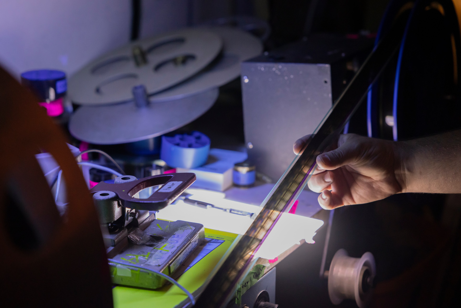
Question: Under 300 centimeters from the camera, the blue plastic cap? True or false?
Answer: true

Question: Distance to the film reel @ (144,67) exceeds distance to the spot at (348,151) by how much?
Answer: approximately 35 centimeters

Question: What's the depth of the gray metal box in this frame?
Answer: approximately 95 centimeters

